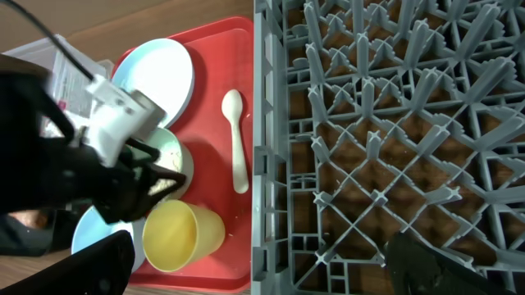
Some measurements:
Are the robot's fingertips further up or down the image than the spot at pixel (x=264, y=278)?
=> up
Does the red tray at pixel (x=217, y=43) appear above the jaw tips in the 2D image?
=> yes
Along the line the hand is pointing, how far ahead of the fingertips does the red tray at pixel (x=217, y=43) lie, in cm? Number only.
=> 40.4
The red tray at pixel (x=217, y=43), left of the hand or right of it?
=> left
